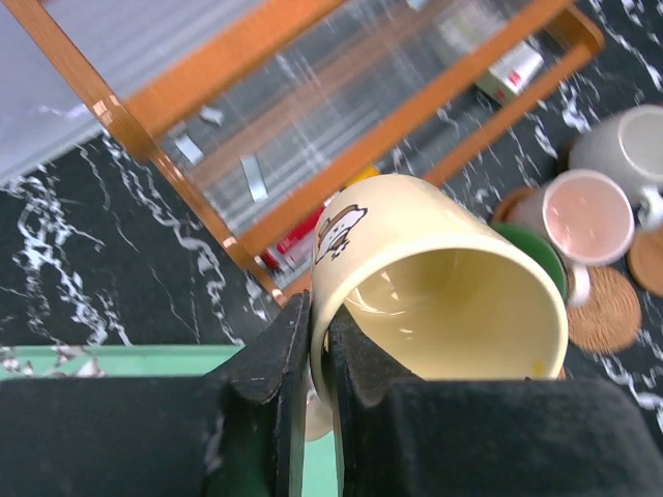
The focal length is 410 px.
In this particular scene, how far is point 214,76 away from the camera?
0.559ft

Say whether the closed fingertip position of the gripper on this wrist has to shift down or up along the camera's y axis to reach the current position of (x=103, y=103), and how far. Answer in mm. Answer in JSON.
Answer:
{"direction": "up", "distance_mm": 74}

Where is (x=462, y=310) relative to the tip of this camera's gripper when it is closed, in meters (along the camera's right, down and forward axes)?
(0.063, 0.007, 0.031)

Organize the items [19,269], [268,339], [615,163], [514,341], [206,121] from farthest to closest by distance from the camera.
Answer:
[19,269], [615,163], [206,121], [514,341], [268,339]

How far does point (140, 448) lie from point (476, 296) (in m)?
0.16

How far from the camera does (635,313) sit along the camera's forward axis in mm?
455

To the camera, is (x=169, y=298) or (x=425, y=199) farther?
(x=169, y=298)

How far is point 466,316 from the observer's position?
177 mm

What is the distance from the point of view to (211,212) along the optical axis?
0.28 metres

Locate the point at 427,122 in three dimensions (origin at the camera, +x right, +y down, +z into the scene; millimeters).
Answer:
(124, -155, 487)

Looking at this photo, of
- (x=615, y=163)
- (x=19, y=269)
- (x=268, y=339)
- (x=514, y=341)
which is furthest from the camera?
(x=19, y=269)

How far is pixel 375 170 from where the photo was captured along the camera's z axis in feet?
1.47

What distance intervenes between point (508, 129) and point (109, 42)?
449 millimetres

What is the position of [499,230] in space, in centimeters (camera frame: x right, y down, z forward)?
(15.3, -1.8, 35.2)

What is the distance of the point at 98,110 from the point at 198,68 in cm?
4.4

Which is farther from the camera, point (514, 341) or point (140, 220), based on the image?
point (140, 220)

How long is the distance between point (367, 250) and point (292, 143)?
375mm

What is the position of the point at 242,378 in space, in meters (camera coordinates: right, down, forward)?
(-0.015, 0.023, 0.074)

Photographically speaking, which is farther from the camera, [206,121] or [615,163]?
[615,163]

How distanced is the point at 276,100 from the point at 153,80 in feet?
1.09

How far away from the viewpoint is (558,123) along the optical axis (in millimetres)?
494

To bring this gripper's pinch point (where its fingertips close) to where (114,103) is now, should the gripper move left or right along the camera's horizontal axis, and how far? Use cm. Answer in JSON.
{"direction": "left", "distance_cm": 7.7}

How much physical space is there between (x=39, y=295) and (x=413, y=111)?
0.43m

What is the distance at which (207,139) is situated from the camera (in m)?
0.31

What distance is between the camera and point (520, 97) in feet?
1.54

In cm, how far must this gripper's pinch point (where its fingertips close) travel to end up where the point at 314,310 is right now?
2.5

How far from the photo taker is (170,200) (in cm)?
45.9
